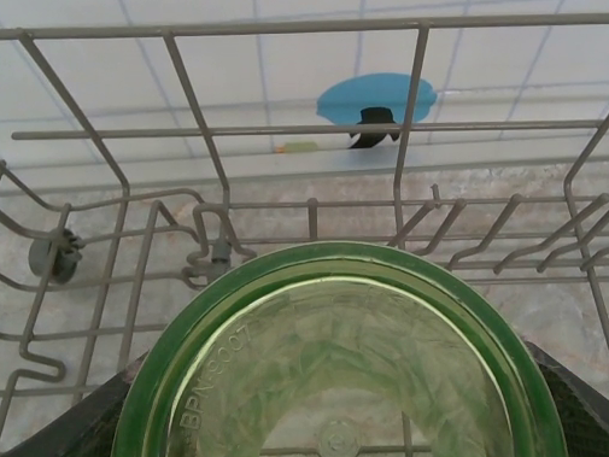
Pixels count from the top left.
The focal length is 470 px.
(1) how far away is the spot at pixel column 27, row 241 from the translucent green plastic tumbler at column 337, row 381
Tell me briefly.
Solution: approx 33.1 cm
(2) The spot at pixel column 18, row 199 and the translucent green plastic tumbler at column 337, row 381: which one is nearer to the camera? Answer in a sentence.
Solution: The closer one is the translucent green plastic tumbler at column 337, row 381.
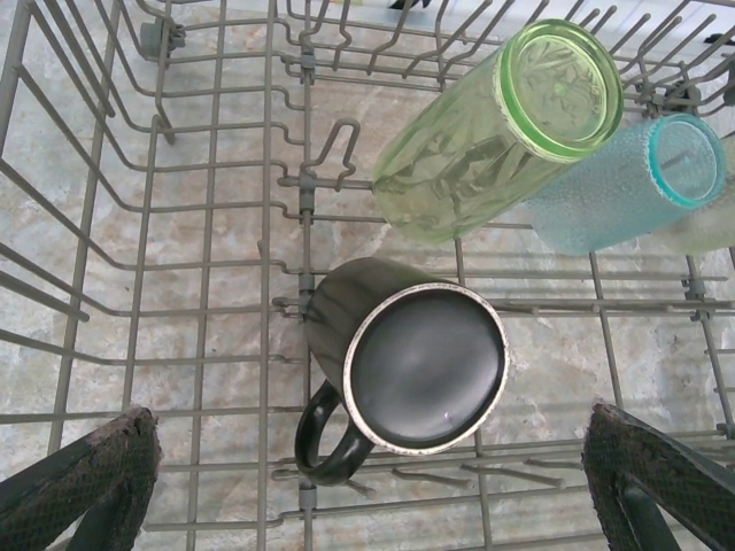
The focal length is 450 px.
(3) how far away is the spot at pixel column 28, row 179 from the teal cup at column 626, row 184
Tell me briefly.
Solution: approx 39.3 cm
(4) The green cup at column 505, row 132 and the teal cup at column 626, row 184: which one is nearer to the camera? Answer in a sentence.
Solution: The closer one is the green cup.
